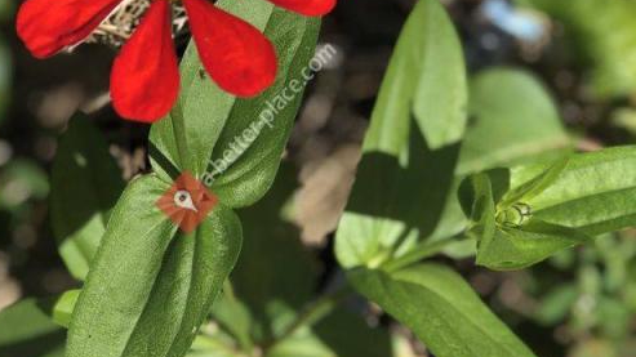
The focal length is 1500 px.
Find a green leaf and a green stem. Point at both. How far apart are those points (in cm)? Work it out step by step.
Green leaf: pixel (232, 119), depth ≈ 27.7 cm
Green stem: pixel (419, 254), depth ≈ 29.6 cm
Offset across the image ≈ 4.5 cm
Depth offset = 29.6 - 27.7 = 1.9 cm
Straight-line distance = sqrt(offset across the image^2 + depth offset^2) = sqrt(4.5^2 + 1.9^2) = 4.9 cm
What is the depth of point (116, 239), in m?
0.26
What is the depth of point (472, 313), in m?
0.29
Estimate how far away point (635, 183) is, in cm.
27.5
